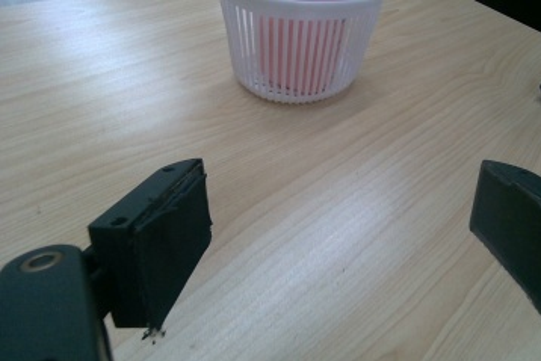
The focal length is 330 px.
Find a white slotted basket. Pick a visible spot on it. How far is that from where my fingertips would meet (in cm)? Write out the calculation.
Where the fingertips would meet: pixel (350, 200), depth ≈ 11.2 cm
White slotted basket: pixel (299, 40), depth ≈ 25.1 cm
Forward = object depth - fingertip depth = 25.1 - 11.2 = 13.9 cm
Right of the fingertips ≈ -2.5 cm
Down from the fingertips ≈ -11.5 cm
Distance = √(forward² + right² + down²) = √(13.9² + (-2.5)² + (-11.5)²) = 18.2 cm
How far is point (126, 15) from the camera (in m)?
0.373
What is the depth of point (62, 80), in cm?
29.2
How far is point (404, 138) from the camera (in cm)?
29.7
